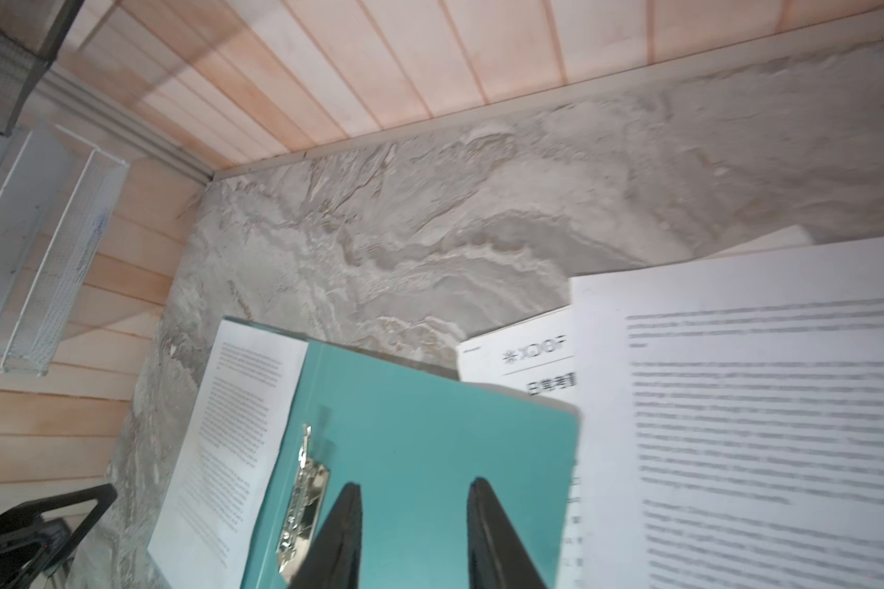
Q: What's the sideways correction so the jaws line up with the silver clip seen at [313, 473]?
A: Left by 85 millimetres.
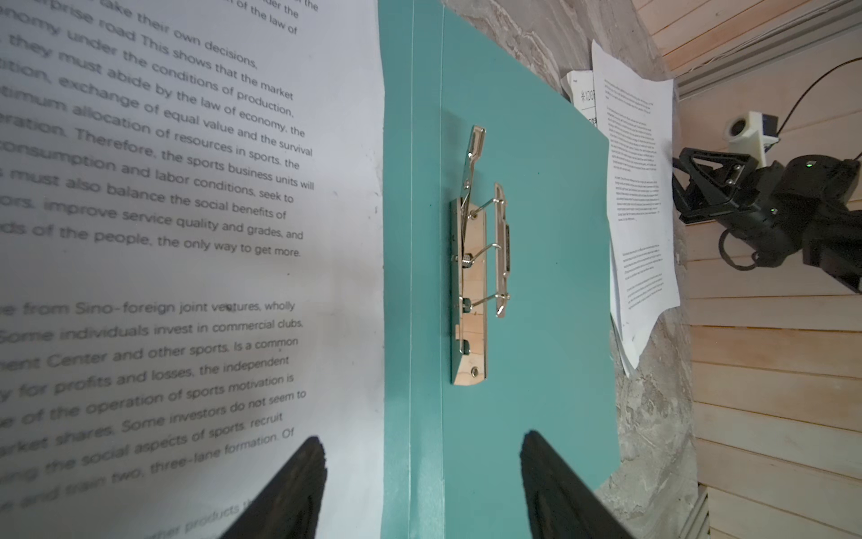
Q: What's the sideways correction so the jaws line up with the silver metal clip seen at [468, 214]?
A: Right by 28 millimetres.
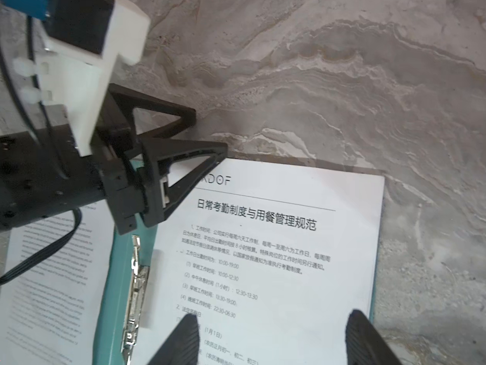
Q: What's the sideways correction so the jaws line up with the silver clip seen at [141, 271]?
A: Left by 129 millimetres.
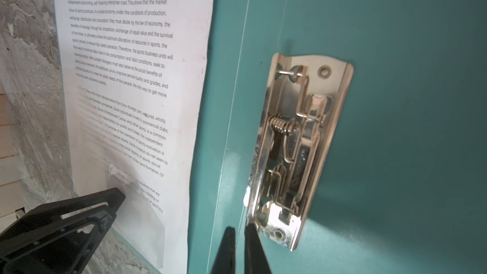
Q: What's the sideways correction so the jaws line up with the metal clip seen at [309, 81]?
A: Right by 35 millimetres.
